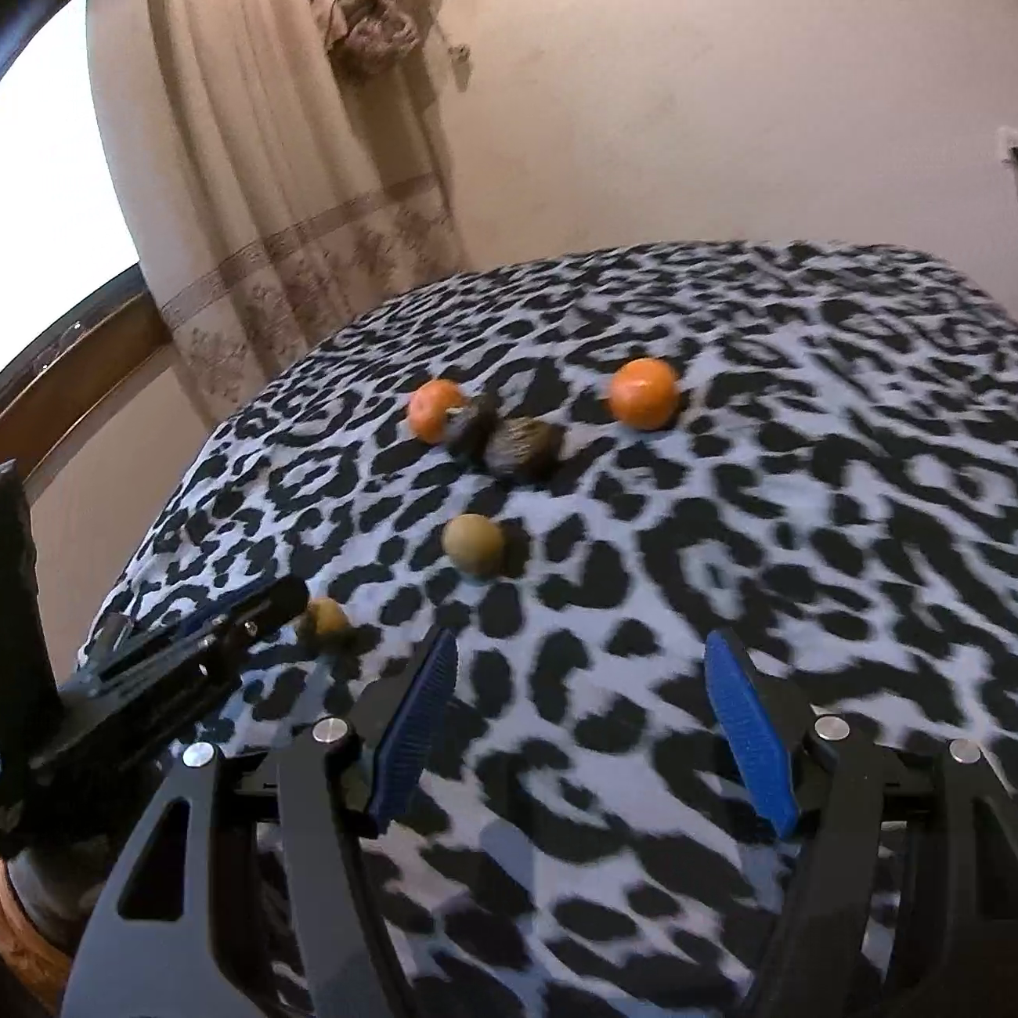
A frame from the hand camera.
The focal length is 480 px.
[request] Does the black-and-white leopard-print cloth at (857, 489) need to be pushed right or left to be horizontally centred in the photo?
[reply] Left.
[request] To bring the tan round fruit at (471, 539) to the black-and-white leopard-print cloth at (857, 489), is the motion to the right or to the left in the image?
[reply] Right.
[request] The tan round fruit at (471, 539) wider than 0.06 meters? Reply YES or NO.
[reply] NO.
